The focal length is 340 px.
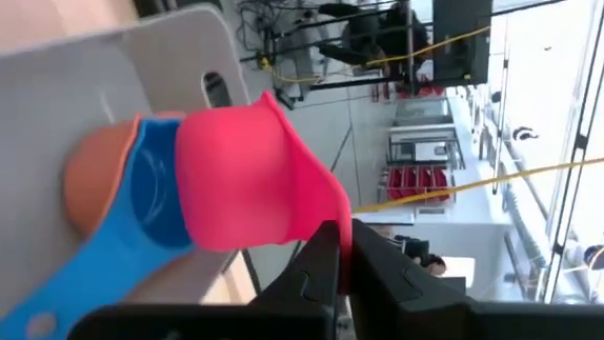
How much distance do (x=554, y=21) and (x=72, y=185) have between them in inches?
183.72

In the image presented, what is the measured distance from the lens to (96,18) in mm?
215

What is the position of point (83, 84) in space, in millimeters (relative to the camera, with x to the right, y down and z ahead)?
(-132, -51, 205)

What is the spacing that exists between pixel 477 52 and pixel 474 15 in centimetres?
22.3

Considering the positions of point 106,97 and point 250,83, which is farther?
point 250,83

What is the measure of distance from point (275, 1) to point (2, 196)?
242.4 centimetres

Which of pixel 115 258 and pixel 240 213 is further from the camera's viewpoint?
pixel 115 258

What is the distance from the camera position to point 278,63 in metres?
2.521

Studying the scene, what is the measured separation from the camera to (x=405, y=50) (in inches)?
91.41

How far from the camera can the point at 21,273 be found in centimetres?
16.9

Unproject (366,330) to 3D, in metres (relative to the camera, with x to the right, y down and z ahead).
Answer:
(0.014, 0.036, 0.075)

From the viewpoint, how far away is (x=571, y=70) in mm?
3504

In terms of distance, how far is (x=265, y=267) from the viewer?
2.352 metres

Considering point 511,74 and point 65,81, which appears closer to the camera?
point 65,81

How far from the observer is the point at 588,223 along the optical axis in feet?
11.642

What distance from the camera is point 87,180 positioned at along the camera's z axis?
181 mm

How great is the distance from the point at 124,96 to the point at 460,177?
5837 millimetres

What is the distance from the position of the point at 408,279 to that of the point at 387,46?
2566mm

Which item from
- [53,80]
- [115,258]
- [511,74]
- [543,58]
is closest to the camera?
[115,258]

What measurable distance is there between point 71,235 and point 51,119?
66 mm

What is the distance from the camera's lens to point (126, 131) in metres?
0.177

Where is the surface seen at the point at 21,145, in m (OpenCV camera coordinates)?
(-0.142, -0.012, 0.171)

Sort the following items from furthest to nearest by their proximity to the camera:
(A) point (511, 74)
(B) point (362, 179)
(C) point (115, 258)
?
(B) point (362, 179) → (A) point (511, 74) → (C) point (115, 258)
